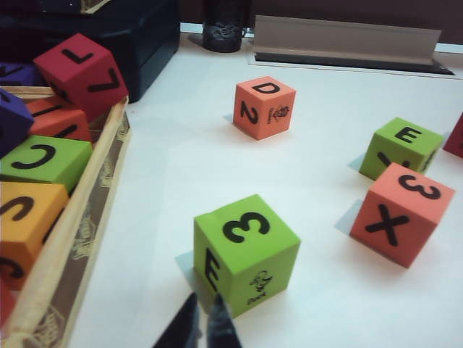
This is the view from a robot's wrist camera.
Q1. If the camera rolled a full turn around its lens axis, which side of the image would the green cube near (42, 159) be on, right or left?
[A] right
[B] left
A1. B

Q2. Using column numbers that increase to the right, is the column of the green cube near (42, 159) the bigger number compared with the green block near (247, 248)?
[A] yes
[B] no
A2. B

